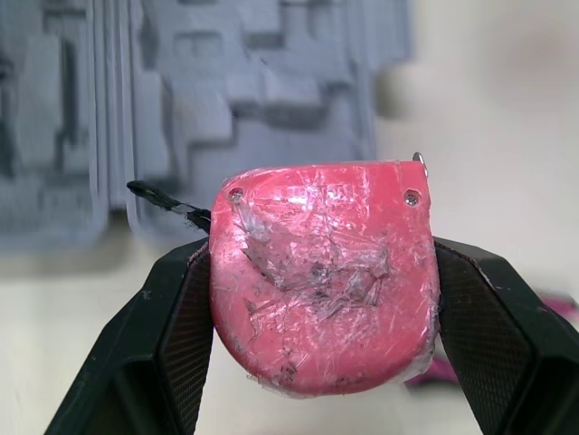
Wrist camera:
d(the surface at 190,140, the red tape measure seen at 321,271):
12.4 centimeters.
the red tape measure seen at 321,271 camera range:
8.2 centimeters.
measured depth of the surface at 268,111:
18.3 centimeters.
